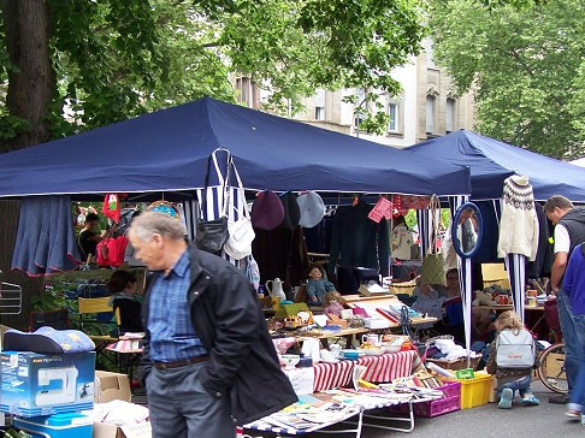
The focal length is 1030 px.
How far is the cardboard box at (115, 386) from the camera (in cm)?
852.3
